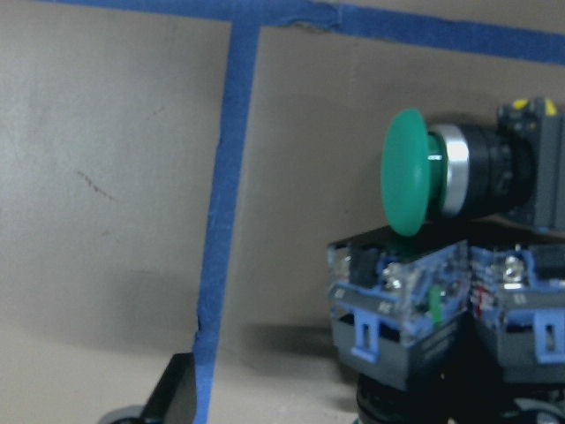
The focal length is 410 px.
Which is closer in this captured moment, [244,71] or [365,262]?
[365,262]

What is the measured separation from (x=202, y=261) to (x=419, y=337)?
84 millimetres

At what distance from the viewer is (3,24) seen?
15.1 centimetres

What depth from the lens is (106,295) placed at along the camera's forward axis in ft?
0.538

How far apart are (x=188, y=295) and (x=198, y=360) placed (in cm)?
2.8

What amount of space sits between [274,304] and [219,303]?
0.86 inches

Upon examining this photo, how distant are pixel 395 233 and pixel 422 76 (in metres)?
0.057

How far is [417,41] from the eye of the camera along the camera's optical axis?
141 millimetres

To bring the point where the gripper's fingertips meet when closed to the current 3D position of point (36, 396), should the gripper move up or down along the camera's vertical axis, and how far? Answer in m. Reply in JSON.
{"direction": "down", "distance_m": 0.020}

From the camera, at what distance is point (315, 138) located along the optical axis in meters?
0.148

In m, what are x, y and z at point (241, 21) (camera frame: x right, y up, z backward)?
(-0.015, 0.068, -0.144)

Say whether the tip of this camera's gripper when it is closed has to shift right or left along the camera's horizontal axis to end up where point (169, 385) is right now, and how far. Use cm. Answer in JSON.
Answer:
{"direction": "left", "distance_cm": 4.7}

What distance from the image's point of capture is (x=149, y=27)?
14.7 cm

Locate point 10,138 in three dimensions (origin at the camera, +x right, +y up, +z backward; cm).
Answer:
(-10.6, 2.9, -15.8)

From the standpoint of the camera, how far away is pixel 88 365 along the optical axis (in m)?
0.169

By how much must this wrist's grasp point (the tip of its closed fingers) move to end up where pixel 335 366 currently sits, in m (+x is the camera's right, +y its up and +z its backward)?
(0.008, -0.002, 0.000)

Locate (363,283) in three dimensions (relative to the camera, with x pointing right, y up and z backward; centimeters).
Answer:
(2.3, -2.0, -11.9)

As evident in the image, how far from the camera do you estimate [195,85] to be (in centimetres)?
14.9

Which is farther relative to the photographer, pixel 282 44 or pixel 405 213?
pixel 282 44

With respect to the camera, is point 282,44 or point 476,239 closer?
point 476,239

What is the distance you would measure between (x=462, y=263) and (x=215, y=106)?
0.098 m

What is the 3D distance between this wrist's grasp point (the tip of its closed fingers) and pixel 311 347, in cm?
0.5

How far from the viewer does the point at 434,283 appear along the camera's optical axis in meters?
0.115

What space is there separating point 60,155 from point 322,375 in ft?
0.437

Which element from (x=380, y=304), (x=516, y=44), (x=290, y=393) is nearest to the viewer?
(x=380, y=304)

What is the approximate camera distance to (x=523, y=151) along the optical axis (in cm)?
11.5

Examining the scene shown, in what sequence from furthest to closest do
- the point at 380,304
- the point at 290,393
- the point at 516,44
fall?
1. the point at 290,393
2. the point at 516,44
3. the point at 380,304
